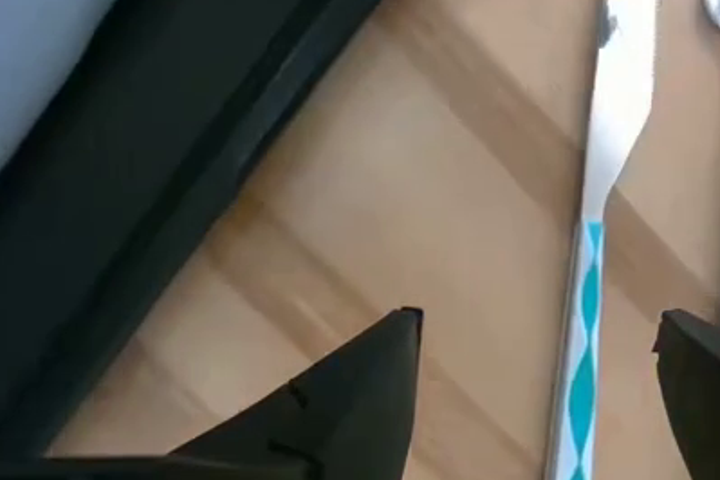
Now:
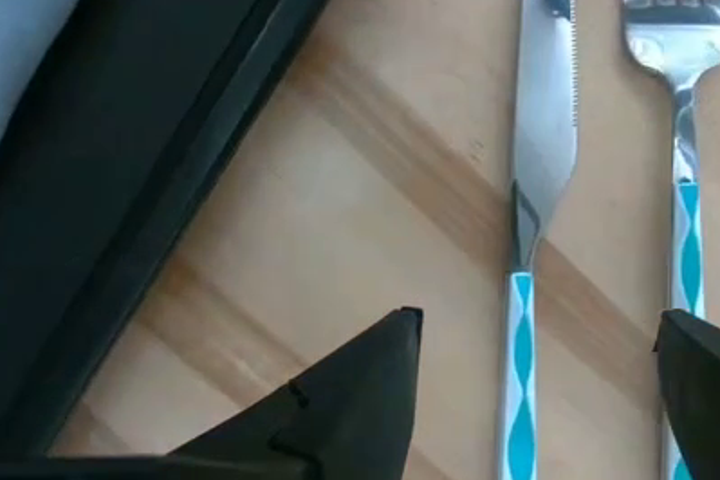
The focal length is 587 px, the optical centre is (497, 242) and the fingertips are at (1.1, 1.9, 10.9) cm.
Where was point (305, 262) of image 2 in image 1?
[377, 203]
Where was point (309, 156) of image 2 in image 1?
[389, 95]
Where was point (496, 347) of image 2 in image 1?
[560, 302]
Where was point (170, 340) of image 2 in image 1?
[232, 276]
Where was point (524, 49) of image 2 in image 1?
[606, 5]
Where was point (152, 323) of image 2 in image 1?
[217, 257]
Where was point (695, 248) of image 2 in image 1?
out of view
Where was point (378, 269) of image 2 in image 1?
[449, 215]
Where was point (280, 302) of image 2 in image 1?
[349, 243]
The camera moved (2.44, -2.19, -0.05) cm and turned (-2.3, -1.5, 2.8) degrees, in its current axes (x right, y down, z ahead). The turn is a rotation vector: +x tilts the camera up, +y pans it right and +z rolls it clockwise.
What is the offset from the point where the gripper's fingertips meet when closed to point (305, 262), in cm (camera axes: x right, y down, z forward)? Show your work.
In image 1: (377, 203)
Lens distortion: small
With the camera's turn undone = (377, 203) rotated by (2.3, 1.5, -2.8) degrees = (390, 185)
Shift in x = 390 - 305 = 85 px
Pixels from centre = 390 - 497 = -107 px
Depth = (focal length · move right - pixels from centre · move ahead) / shift = (587 · 2.44 - (-107) · (-0.05)) / 85 = (1432.28 - 5.35) / 85 = 1426.93 / 85 = 16.8 cm
Right of the camera = (x - centre x) · depth / focal length = (305 - 497) · 16.8 / 587 = -5.5 cm
Down from the camera = (y - centre y) · depth / focal length = (262 - 242) · 16.8 / 587 = 0.6 cm
Offset = (right, down, depth) - fingertips = (-5.5, 0.6, 16.8) - (1.1, 1.9, 10.9) = (-6.6, -1.3, 5.9) cm
Between the fingers? no
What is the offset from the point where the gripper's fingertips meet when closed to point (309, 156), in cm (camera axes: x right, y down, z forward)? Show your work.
In image 1: (389, 95)
Lens distortion: small
With the camera's turn undone = (389, 95) rotated by (2.3, 1.5, -2.8) degrees = (396, 76)
Shift in x = 396 - 309 = 87 px
Pixels from centre = 396 - 497 = -101 px
Depth = (focal length · move right - pixels from centre · move ahead) / shift = (587 · 2.44 - (-101) · (-0.05)) / 87 = (1432.28 - 5.05) / 87 = 1427.23 / 87 = 16.4 cm
Right of the camera = (x - centre x) · depth / focal length = (309 - 497) · 16.4 / 587 = -5.3 cm
Down from the camera = (y - centre y) · depth / focal length = (156 - 242) · 16.4 / 587 = -2.4 cm
Offset = (right, down, depth) - fingertips = (-5.3, -2.4, 16.4) - (1.1, 1.9, 10.9) = (-6.4, -4.3, 5.5) cm
Between the fingers? no
